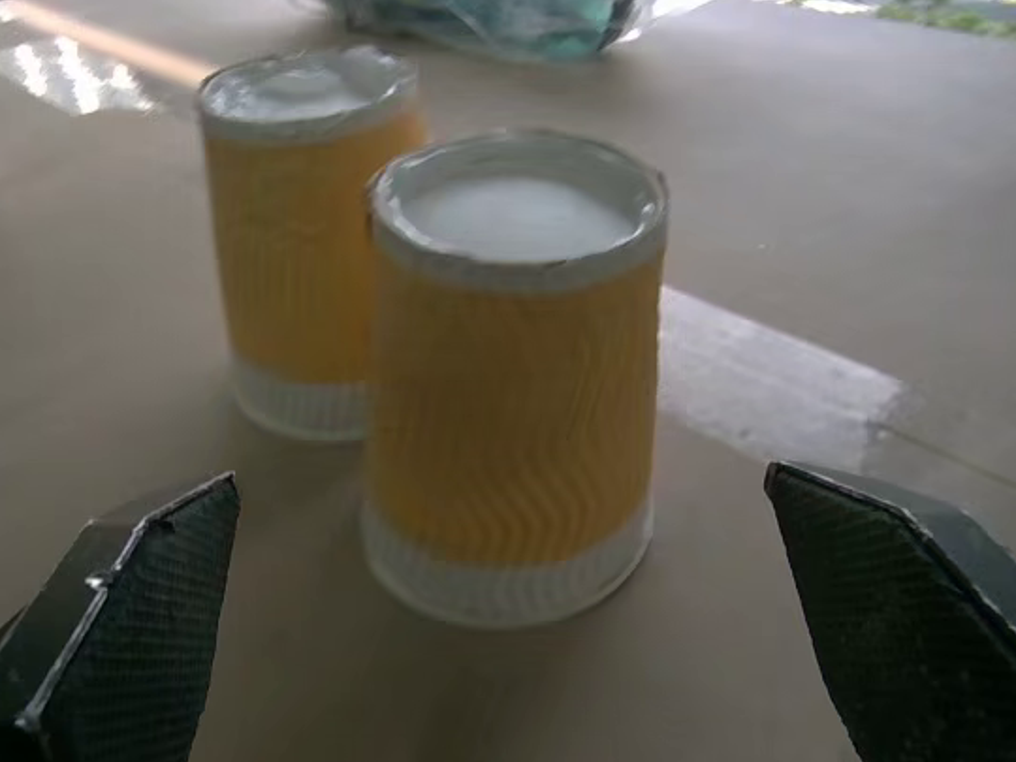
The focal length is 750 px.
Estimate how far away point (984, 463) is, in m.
0.201
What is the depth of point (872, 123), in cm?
36.7
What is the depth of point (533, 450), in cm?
14.3
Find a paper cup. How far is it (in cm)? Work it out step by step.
Pixel: (507, 514)
Endpoints: (509, 626), (520, 131)
Apparent size = √((520 − 509)² + (626 − 131)²) = 495 px
True size ≈ 10.7 cm
Depth = focal length × true size / apparent size = 750 × 10.7 / 495 = 16.2 cm
